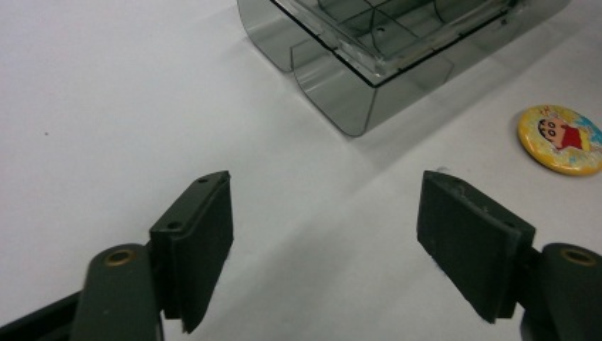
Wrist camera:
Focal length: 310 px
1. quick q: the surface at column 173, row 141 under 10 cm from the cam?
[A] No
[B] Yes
[A] No
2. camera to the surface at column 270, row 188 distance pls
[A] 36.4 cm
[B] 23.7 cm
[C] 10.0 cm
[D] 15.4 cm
[D] 15.4 cm
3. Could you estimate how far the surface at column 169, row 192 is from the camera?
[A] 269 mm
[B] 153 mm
[B] 153 mm
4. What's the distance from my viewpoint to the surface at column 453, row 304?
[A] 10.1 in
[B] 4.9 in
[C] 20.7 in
[B] 4.9 in
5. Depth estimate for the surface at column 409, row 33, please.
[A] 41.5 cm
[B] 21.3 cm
[B] 21.3 cm
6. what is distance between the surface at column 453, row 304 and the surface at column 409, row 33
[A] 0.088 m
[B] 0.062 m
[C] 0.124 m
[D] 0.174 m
[D] 0.174 m
